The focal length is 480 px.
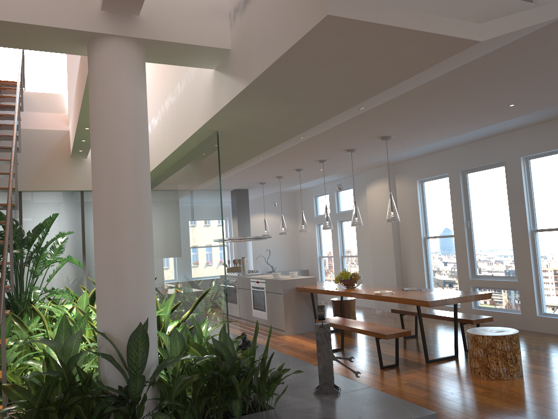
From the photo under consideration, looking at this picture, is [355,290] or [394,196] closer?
[355,290]

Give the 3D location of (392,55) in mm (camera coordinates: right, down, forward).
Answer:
(579, -785, 2475)

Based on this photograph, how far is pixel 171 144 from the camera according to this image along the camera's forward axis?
451 cm

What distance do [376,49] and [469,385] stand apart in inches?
128

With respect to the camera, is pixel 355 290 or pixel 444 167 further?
pixel 444 167

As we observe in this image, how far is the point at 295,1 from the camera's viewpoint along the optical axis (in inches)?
88.1

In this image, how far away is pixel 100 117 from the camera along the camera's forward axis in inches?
106

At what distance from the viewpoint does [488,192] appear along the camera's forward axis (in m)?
7.14

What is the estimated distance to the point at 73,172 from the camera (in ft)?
21.5

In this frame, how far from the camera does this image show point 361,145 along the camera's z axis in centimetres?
602

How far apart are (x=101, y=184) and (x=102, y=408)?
1.19m

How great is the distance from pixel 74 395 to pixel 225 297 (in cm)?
136

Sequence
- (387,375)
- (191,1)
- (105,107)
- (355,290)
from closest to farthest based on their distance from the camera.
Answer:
(105,107)
(191,1)
(387,375)
(355,290)

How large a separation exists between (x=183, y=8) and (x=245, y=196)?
6770 millimetres

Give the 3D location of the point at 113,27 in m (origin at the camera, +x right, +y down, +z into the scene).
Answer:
(-0.93, -1.02, 2.71)

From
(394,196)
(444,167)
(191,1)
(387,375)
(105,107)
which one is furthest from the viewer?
(394,196)

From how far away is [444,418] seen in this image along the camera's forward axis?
3561mm

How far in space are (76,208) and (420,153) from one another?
5.33 meters

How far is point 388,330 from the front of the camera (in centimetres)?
506

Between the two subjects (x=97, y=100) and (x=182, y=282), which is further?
(x=182, y=282)

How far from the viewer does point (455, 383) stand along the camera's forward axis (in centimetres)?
437

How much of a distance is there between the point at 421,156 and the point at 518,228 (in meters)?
2.17

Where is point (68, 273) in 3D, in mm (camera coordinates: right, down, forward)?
(-2826, 859, 6484)
